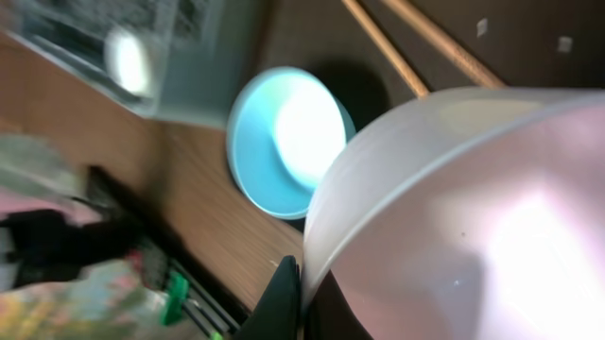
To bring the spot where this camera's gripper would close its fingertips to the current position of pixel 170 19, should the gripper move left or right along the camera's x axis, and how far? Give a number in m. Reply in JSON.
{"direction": "left", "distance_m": 0.108}

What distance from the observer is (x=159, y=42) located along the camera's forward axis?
0.260 metres

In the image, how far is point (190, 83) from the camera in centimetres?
29.3

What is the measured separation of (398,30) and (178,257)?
366 mm

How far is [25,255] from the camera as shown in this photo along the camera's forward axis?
1.088ft

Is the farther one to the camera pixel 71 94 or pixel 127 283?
pixel 71 94

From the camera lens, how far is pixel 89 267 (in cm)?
39.1

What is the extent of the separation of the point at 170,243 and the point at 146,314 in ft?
0.332

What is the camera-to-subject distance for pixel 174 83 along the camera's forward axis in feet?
0.923

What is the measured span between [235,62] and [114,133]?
324mm

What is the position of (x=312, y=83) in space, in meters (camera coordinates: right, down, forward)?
(0.010, -0.065, 0.236)

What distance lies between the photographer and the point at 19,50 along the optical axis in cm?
70.5

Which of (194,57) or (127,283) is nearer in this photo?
(194,57)

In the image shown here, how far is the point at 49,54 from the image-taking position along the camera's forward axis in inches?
16.70

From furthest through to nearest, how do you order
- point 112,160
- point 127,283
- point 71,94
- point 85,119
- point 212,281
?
point 71,94, point 85,119, point 112,160, point 127,283, point 212,281

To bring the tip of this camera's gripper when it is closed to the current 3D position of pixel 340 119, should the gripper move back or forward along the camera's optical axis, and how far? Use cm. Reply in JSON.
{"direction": "forward", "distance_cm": 12.6}

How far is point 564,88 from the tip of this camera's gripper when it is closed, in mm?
201

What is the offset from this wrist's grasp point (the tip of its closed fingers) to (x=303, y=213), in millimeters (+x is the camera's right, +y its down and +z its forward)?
(3, 1, 147)

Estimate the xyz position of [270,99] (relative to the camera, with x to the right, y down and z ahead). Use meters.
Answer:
(-0.027, -0.064, 0.284)

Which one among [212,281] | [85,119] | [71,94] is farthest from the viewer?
[71,94]

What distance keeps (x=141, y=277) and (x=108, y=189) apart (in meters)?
0.174

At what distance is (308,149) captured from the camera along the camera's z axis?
0.290 metres

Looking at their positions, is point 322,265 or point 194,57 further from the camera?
point 194,57

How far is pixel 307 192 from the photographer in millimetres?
288

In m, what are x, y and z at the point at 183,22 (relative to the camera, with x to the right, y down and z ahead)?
(-0.101, -0.128, 0.267)

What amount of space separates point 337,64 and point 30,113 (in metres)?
0.873

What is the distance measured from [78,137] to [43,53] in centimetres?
21.8
